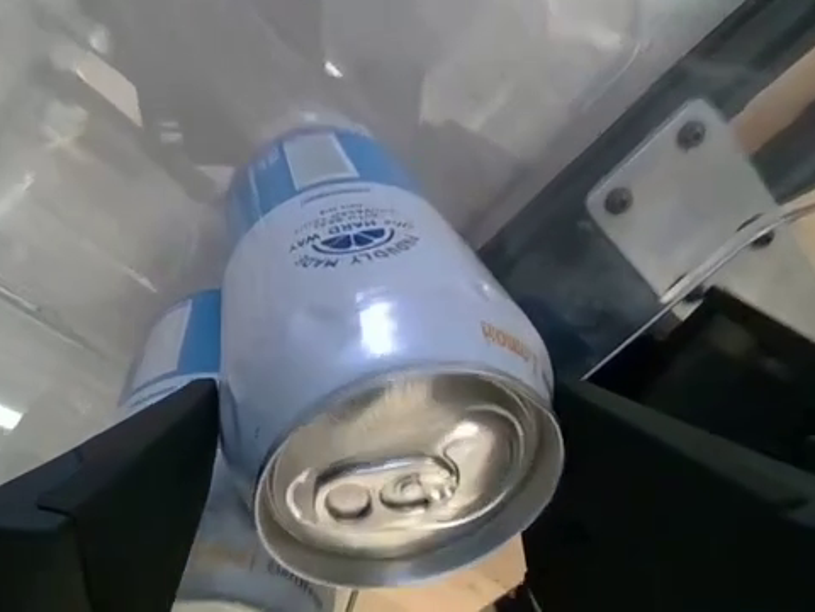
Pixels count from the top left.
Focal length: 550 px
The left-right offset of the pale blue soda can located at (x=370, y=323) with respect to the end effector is 5 mm to the left.
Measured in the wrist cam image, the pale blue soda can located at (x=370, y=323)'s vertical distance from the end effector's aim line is 23 mm up.
